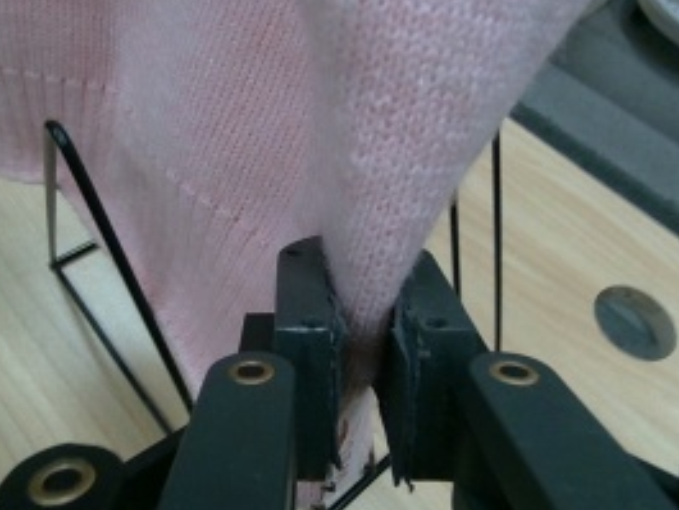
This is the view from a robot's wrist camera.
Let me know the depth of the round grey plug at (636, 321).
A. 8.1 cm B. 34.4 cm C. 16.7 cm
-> B.
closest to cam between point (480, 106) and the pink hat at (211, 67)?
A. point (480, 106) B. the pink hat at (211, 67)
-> A.
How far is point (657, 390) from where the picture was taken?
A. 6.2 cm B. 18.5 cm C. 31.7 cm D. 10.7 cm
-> C.
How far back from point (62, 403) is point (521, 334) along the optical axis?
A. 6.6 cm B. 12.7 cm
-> A.
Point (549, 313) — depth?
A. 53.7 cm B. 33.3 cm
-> B.
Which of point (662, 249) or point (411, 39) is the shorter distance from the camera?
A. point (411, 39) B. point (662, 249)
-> A.
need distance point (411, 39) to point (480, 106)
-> 1.4 cm
